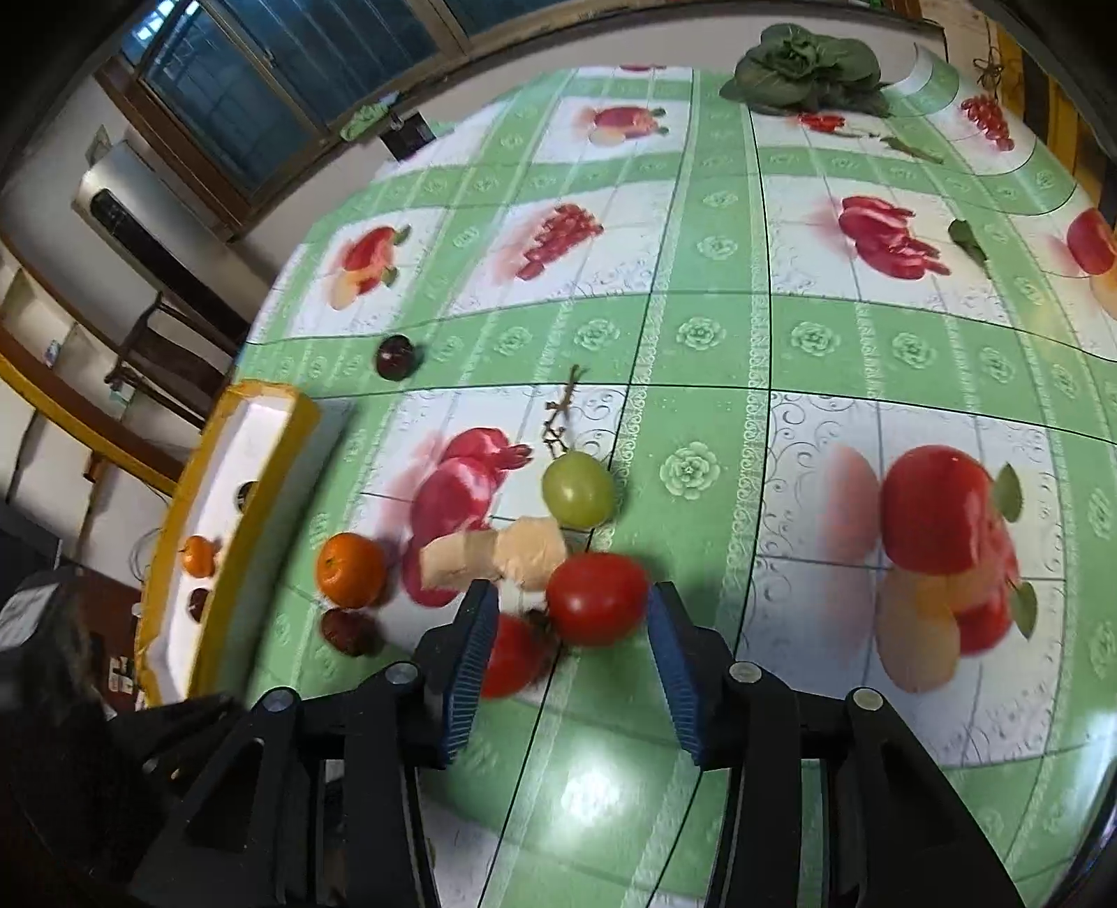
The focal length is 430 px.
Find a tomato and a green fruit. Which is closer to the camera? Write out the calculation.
Tomato: at (599, 591), depth ≈ 12.5 cm
Green fruit: at (576, 483), depth ≈ 15.0 cm
Depths: 12.5 < 15.0
Answer: tomato
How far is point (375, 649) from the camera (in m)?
0.176
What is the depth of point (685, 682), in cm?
7.9
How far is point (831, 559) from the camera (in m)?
0.125
